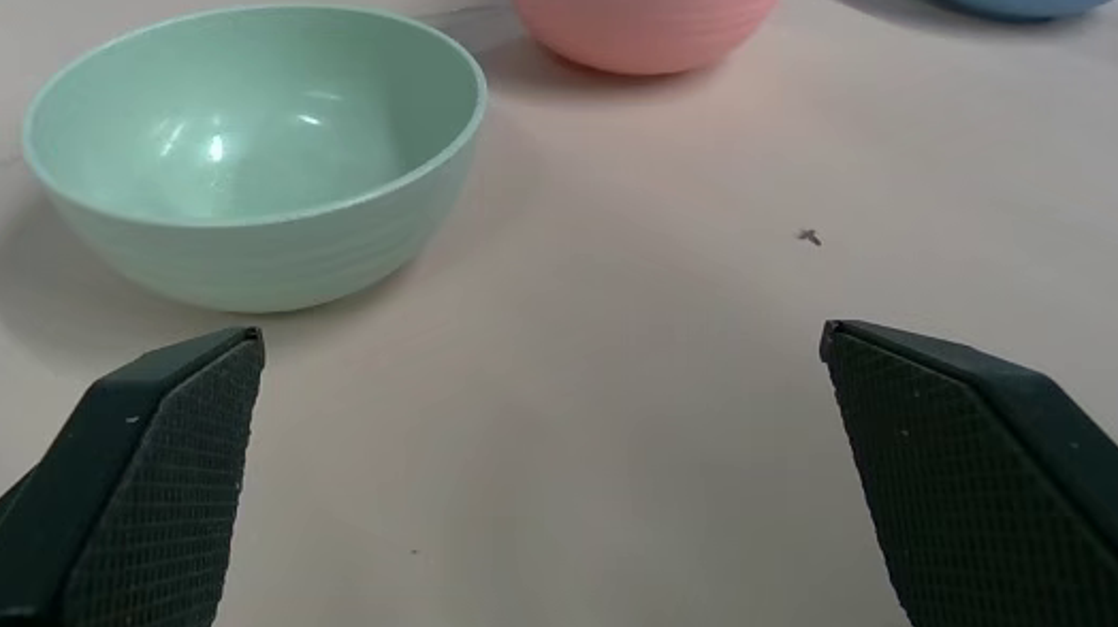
Q: With the gripper opened to 20 cm, will the green bowl fit between the fingers? (yes/no)
A: yes
Q: How far off is the green bowl from whoever took this picture in cm?
A: 29.5
